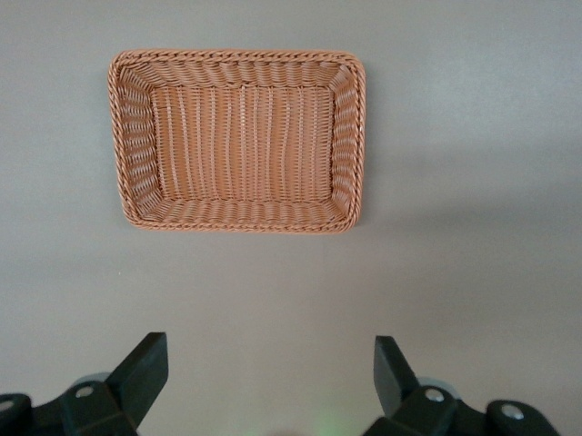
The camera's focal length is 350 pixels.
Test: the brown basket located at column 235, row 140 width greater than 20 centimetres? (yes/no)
Yes.
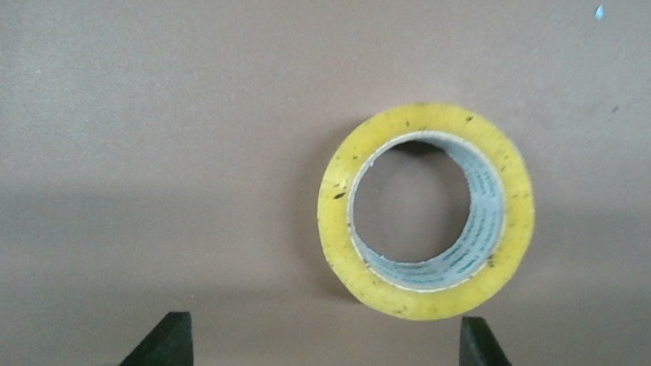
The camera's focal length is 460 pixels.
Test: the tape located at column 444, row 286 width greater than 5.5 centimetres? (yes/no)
Yes.
